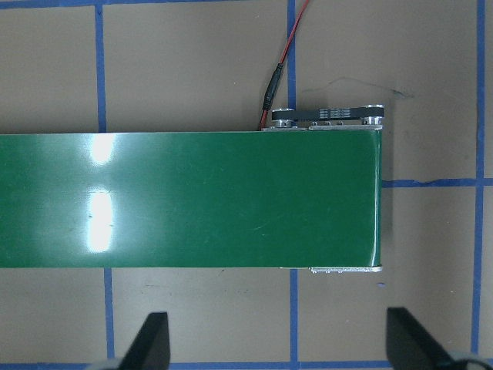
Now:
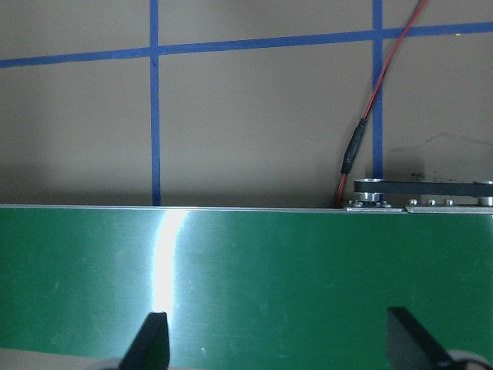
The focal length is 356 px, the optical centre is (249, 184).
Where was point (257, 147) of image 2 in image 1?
[192, 87]
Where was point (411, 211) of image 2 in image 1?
[312, 129]
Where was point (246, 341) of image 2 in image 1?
[182, 242]
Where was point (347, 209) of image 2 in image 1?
[263, 129]
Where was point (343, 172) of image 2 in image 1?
[264, 108]
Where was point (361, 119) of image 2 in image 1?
[278, 64]
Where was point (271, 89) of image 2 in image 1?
[204, 38]
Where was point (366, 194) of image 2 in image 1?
[280, 121]
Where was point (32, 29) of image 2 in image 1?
out of view
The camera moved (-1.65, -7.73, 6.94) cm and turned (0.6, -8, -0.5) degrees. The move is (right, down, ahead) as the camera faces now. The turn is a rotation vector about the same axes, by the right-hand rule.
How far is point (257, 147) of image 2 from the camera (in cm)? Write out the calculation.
Match in image 1: (192, 87)
Lens distortion: small
With the camera's turn undone = (192, 87) rotated by (-0.6, 8, 0.5) degrees = (243, 92)
Disparity in y = 92 - 147 = -55 px
Pixels from centre = 92 - 184 = -92 px
Depth = (focal length · move down - pixels from centre · move ahead) / disparity = (356 · (-7.73) - (-92) · 6.94) / (-55) = (-2751.88 - (-638.48)) / (-55) = -2113.4 / (-55) = 38.4 cm
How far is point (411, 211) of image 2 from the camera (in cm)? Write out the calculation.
Match in image 1: (312, 129)
Lens distortion: small
With the camera's turn undone = (312, 129) rotated by (-0.6, 8, 0.5) degrees = (365, 132)
Disparity in y = 132 - 211 = -79 px
Pixels from centre = 132 - 184 = -52 px
Depth = (focal length · move down - pixels from centre · move ahead) / disparity = (356 · (-7.73) - (-52) · 6.94) / (-79) = (-2751.88 - (-360.88)) / (-79) = -2391 / (-79) = 30.3 cm
